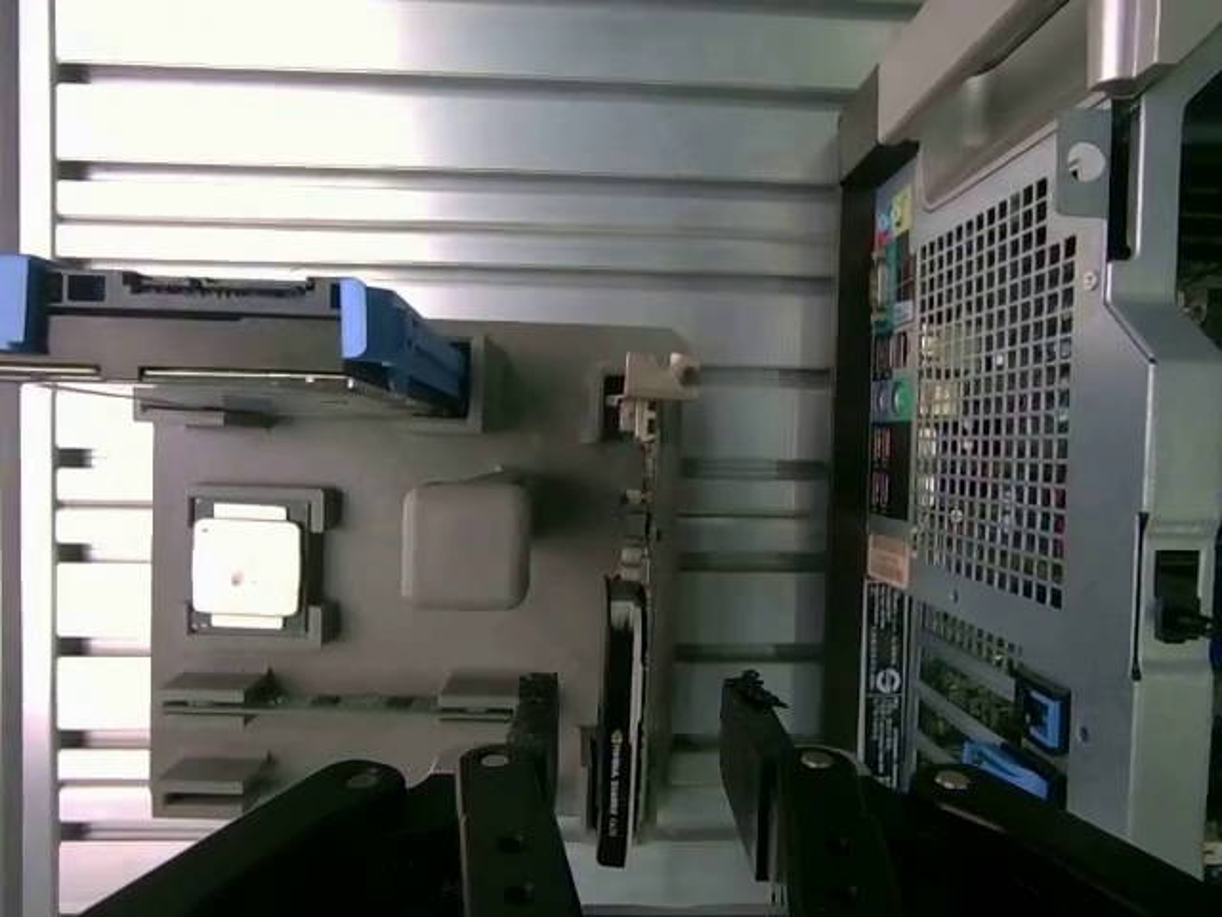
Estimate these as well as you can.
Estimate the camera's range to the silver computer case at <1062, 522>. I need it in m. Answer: 0.183 meters
